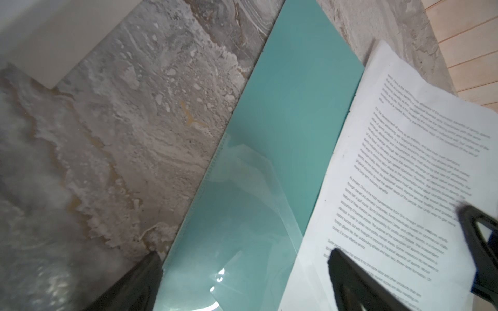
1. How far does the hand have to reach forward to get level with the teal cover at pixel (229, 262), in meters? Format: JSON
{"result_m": 0.015}
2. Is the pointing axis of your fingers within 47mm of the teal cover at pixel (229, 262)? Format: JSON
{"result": true}
